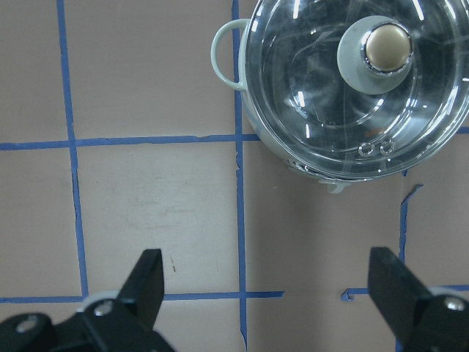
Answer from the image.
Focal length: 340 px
**Coming at the beige knob from the side nearest the gripper: is that from the right or left in the image?**
left

**Should a hand pushing the beige knob toward the gripper rest on its left side, camera's view?**
no

